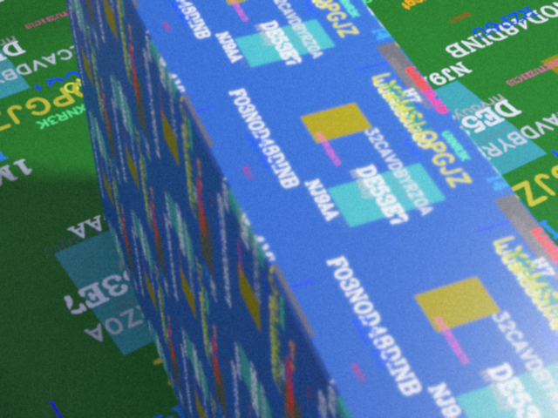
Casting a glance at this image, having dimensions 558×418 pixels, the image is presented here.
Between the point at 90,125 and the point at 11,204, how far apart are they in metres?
0.081

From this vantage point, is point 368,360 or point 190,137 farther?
point 190,137

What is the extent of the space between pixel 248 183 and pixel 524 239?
6.4 centimetres

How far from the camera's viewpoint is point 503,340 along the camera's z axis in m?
0.237

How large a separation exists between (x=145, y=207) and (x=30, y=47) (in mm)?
274

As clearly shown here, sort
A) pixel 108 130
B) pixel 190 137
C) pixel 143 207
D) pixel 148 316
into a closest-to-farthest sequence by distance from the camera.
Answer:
1. pixel 190 137
2. pixel 143 207
3. pixel 108 130
4. pixel 148 316

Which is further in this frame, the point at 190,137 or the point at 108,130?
the point at 108,130

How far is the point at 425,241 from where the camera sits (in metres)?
0.258

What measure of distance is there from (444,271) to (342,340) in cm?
2.9

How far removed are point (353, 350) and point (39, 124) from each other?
39.9cm

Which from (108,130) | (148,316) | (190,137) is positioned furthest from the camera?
(148,316)

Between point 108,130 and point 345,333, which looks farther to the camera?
point 108,130

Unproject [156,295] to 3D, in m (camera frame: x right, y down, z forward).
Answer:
(-0.047, 0.033, 0.446)

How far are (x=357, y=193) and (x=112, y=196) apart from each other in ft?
0.792

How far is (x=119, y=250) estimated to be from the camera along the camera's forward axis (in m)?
0.524

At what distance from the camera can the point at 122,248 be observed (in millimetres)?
513

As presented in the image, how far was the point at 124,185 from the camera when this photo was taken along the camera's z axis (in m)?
0.449

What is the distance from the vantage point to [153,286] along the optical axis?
1.464 ft

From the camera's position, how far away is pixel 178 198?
0.340 metres

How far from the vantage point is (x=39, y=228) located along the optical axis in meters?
0.547

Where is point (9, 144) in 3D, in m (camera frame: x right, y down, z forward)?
(-0.137, -0.033, 0.592)

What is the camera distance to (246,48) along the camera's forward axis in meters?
0.311

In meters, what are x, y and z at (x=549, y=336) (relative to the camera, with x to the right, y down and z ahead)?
(0.055, 0.026, 0.237)
